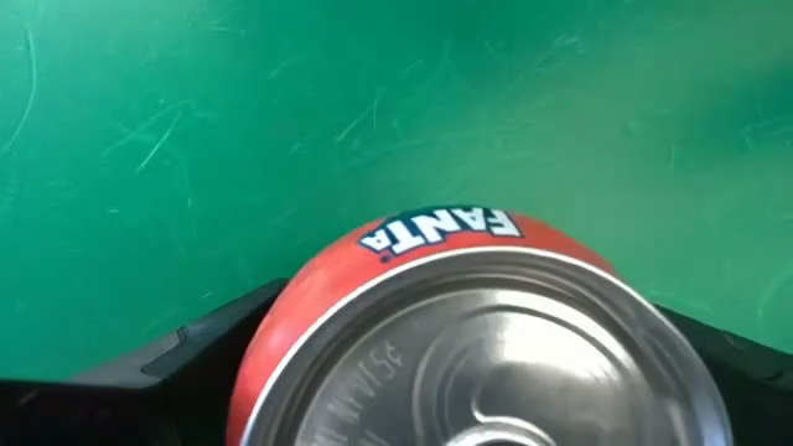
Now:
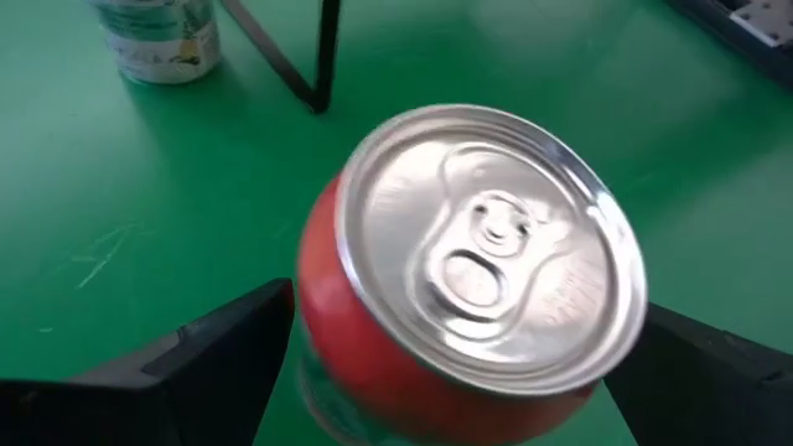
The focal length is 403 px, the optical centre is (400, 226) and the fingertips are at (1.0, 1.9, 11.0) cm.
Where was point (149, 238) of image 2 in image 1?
[203, 123]
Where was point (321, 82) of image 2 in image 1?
out of view
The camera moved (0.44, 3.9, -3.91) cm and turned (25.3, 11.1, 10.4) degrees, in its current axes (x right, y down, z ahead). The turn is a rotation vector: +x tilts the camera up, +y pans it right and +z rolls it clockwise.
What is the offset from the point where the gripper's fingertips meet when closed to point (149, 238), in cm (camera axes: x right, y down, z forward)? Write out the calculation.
Same point in image 1: (203, 123)
Lens distortion: small
Without the rotation = (203, 123) rotated by (-25.3, -11.1, -10.4) degrees = (92, 353)
Disparity in y = 353 − 238 = 115 px
Pixels from centre = 353 − 226 = 127 px
Depth = (focal length × move down − pixels from centre × move ahead) ÷ disparity = (403 × 3.9 − 127 × (-3.91)) ÷ 115 = (1571.7 − (-496.57)) ÷ 115 = 2068.27 ÷ 115 = 18.0 cm
Right of the camera = (x − centre x) × depth ÷ focal length = (149 − 400) × 18.0 ÷ 403 = -11.2 cm
Down from the camera = (y − centre y) × depth ÷ focal length = (238 − 226) × 18.0 ÷ 403 = 0.5 cm
Offset = (right, down, depth) − fingertips = (-11.2, 0.5, 18.0) − (1.0, 1.9, 11.0) = (-12.2, -1.4, 7.0) cm
Between the fingers? no
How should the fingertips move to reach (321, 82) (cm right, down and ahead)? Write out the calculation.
Same point in image 1: out of view, so can't triangulate
Estimated depth ≈ 22.0 cm
Right of the camera = (x − centre x) × depth ÷ focal length = (321 − 400) × 22.0 ÷ 403 = -4.3 cm
Down from the camera = (y − centre y) × depth ÷ focal length = (82 − 226) × 22.0 ÷ 403 = -7.9 cm
Offset = (right, down, depth) − fingertips = (-4.3, -7.9, 22.0) − (1.0, 1.9, 11.0) = (-5.3, -9.8, 11.0) cm
Between the fingers? no
